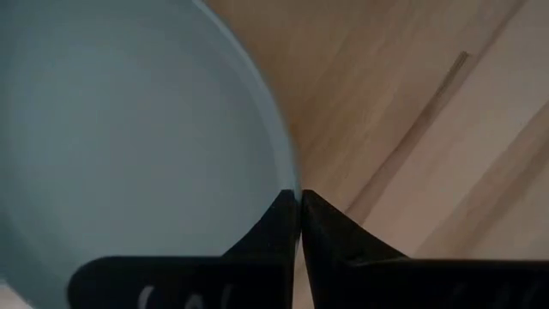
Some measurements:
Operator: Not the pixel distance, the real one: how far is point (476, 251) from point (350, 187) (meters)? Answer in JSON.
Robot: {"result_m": 0.090}
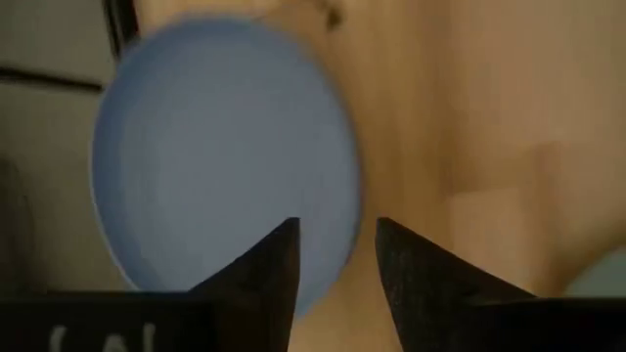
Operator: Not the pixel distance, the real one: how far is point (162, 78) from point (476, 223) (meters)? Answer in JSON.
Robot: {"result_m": 0.233}
